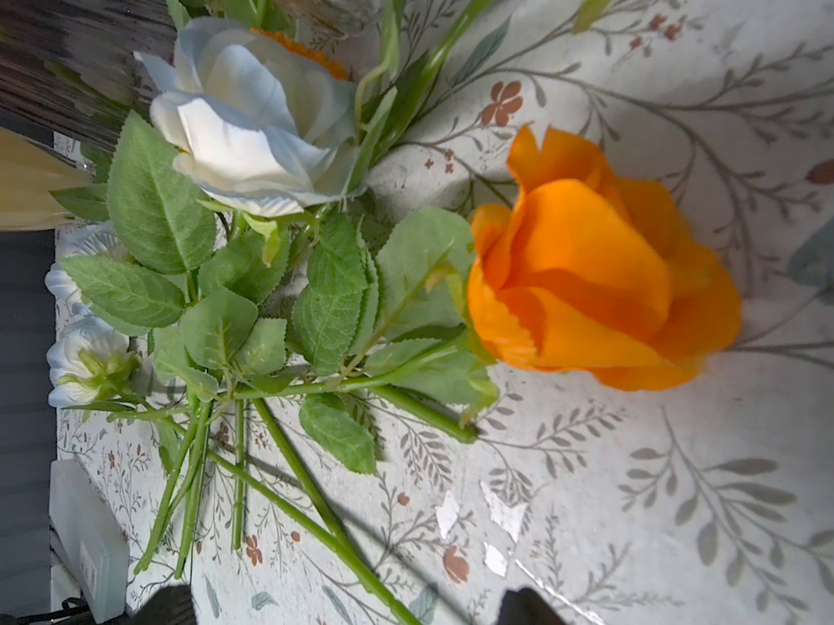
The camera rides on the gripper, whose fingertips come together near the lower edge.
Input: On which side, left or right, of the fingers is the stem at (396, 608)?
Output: That's right.
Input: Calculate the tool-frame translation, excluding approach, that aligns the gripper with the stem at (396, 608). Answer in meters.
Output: You'd move 0.019 meters to the right and 0.095 meters down.
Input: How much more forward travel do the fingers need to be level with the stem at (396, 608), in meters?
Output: It's 0.069 meters.
